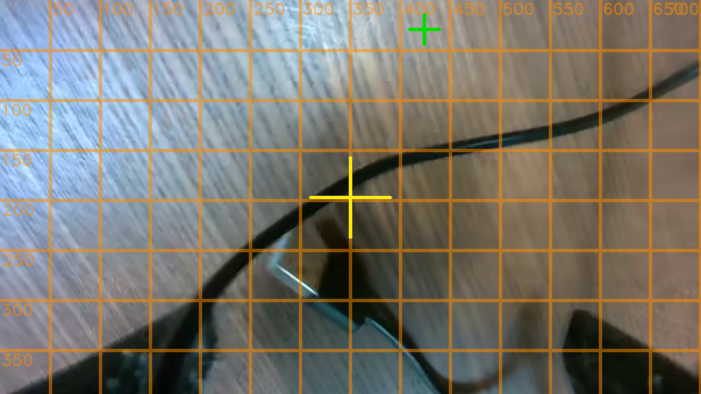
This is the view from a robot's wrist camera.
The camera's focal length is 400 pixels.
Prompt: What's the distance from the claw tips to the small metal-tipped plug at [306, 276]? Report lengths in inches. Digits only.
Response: 0.9

